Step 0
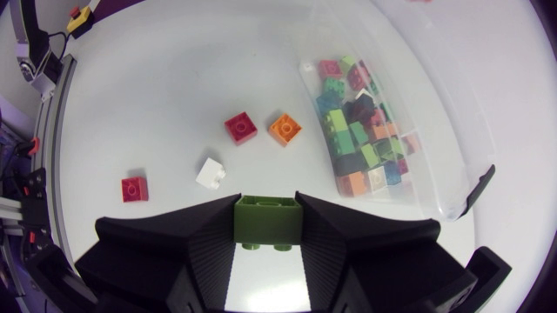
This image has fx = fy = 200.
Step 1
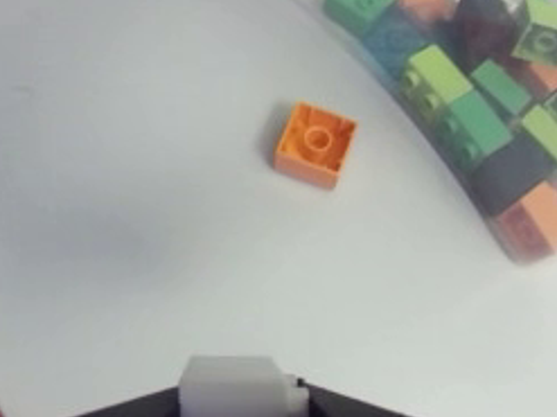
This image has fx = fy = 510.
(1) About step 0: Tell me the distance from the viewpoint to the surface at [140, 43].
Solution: around 29.8cm
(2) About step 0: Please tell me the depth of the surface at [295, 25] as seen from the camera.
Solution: around 35.7cm
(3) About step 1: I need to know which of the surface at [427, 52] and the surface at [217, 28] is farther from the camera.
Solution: the surface at [217, 28]
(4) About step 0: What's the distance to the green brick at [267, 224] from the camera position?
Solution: around 9.0cm
